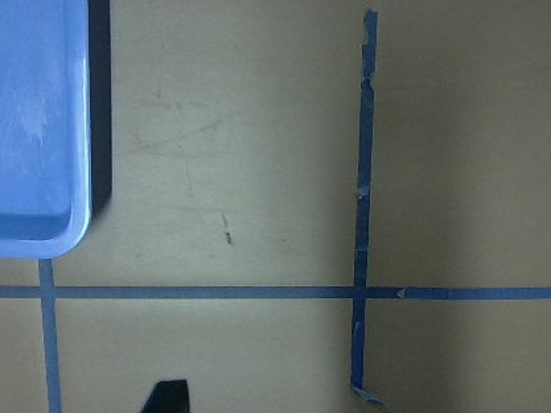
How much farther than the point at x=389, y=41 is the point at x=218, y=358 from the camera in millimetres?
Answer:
72
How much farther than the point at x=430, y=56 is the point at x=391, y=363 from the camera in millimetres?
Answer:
68
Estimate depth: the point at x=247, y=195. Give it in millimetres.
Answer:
462
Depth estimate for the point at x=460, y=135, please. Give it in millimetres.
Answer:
444
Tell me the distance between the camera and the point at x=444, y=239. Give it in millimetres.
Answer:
467
